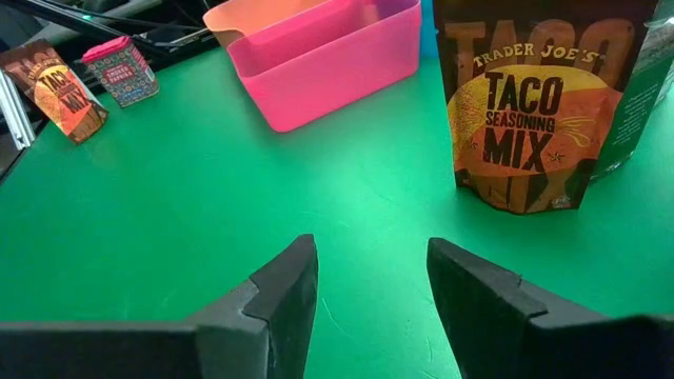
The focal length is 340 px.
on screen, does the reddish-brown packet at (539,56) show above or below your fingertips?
above
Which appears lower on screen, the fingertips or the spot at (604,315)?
the spot at (604,315)
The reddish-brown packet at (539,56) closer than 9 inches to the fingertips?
yes
